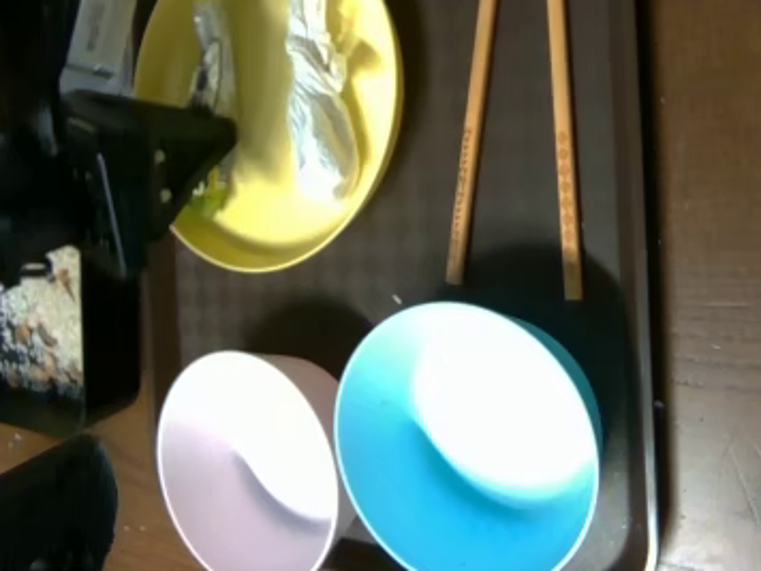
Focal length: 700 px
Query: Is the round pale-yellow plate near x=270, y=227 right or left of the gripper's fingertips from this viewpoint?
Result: Left.
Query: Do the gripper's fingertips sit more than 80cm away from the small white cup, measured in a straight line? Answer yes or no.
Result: No.
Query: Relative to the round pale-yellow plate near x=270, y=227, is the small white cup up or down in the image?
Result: Down.
